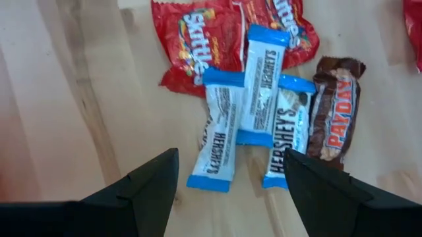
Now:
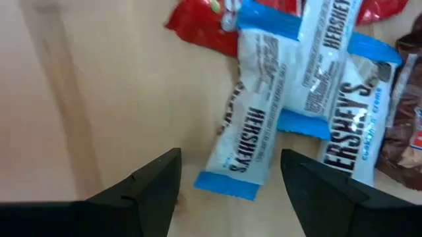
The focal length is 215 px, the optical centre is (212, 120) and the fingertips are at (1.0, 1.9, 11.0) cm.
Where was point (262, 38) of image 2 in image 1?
[218, 90]
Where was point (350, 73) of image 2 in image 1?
[282, 102]
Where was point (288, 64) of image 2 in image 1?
[237, 103]
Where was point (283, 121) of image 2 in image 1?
[240, 137]
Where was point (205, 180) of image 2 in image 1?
[193, 181]
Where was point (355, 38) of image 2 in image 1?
[283, 79]
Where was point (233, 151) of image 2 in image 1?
[209, 160]
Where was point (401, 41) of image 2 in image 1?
[315, 77]
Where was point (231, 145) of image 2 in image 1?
[208, 156]
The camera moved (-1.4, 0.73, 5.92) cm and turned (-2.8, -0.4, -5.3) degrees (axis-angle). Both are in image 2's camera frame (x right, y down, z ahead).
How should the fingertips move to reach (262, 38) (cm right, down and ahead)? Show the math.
Match in image 1: (218, 90)
Lens distortion: small
Corrected for the turn = (218, 90) rotated by (2.8, 0.4, 5.3) degrees = (223, 80)
Parallax in y = 80 - 38 = 42 px
Pixels from centre = 80 - 120 = -40 px
Depth = (focal length * move down - pixels from centre * move ahead) / parallax = (215 * 0.73 - (-40) * 5.92) / 42 = (156.95 - (-236.8)) / 42 = 393.75 / 42 = 9.4 cm
Right of the camera = (x - centre x) * depth / focal length = (262 - 212) * 9.4 / 215 = 2.2 cm
Down from the camera = (y - centre y) * depth / focal length = (38 - 120) * 9.4 / 215 = -3.6 cm
From the fingertips = (right, down, depth) - fingertips = (2.2, -3.6, 9.4) - (1.0, 1.9, 11.0) = (1.2, -5.5, -1.6) cm
Between the fingers? no
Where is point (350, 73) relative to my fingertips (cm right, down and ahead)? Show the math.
Match in image 1: (282, 102)
Lens distortion: small
Corrected for the turn = (282, 102) rotated by (2.8, 0.4, 5.3) degrees = (286, 98)
Parallax in x = 286 - 350 = -64 px
Pixels from centre = 286 - 212 = 74 px
Depth = (focal length * move right - pixels from centre * move ahead) / parallax = (215 * (-1.4) - 74 * 5.92) / (-64) = (-301 - 438.08) / (-64) = -739.08 / (-64) = 11.5 cm
Right of the camera = (x - centre x) * depth / focal length = (350 - 212) * 11.5 / 215 = 7.4 cm
Down from the camera = (y - centre y) * depth / focal length = (73 - 120) * 11.5 / 215 = -2.5 cm
From the fingertips = (right, down, depth) - fingertips = (7.4, -2.5, 11.5) - (1.0, 1.9, 11.0) = (6.4, -4.4, 0.5) cm
Between the fingers? no
